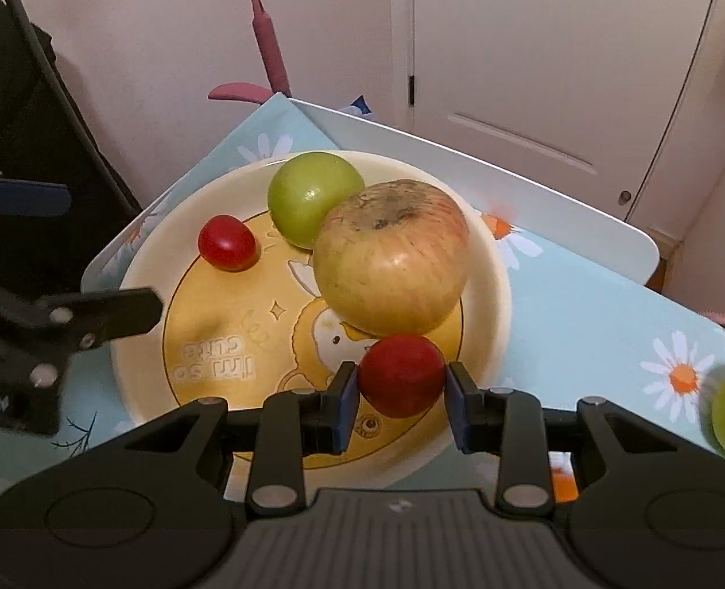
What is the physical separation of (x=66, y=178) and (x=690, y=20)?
1174 mm

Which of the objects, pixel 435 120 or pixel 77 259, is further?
pixel 435 120

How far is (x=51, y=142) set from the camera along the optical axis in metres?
0.387

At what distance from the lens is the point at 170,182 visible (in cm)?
76.4

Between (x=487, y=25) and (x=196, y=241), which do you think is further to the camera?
(x=487, y=25)

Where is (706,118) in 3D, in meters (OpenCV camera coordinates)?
(0.823, -0.418, 0.719)

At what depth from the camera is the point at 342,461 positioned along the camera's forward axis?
6.90 inches

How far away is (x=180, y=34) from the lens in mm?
600

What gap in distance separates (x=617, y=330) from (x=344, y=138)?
0.213 metres

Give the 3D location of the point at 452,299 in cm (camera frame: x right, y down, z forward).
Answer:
(3.8, 0.2, 18.0)

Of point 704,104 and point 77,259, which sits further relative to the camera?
point 704,104

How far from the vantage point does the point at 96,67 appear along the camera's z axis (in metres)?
0.505

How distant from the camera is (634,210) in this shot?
106.7 cm

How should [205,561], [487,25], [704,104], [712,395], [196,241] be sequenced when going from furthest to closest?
[487,25], [704,104], [196,241], [712,395], [205,561]

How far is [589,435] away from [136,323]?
0.471ft

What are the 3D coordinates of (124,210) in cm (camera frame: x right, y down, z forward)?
(-30.6, -10.1, 48.1)

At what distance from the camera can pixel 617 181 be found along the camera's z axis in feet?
3.395

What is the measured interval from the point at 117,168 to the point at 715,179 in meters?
1.370

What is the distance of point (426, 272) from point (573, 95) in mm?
1050

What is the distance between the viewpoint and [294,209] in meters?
0.214

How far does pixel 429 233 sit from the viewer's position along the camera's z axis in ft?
0.550

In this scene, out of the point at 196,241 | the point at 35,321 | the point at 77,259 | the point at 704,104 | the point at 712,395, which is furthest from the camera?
the point at 704,104

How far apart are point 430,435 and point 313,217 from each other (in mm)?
119
